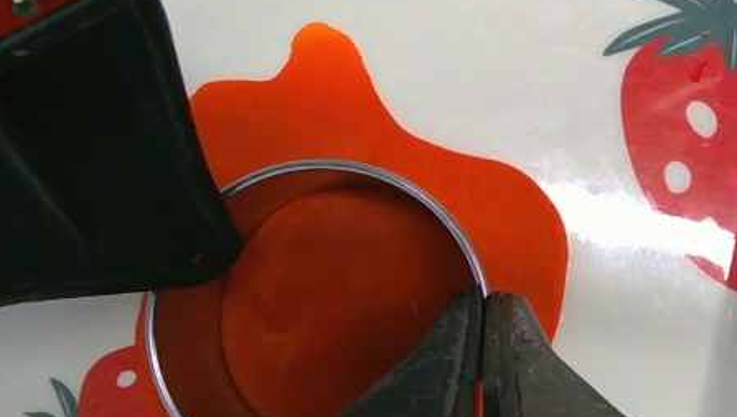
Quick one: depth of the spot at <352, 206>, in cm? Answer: It's roughly 17.6 centimetres from the lens.
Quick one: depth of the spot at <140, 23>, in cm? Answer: It's roughly 10.6 centimetres from the lens.
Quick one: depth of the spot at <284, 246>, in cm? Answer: It's roughly 17.9 centimetres from the lens.
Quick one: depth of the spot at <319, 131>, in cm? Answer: It's roughly 18.9 centimetres from the lens.
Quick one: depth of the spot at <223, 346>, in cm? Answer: It's roughly 17.8 centimetres from the lens.
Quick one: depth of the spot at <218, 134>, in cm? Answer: It's roughly 19.4 centimetres from the lens.
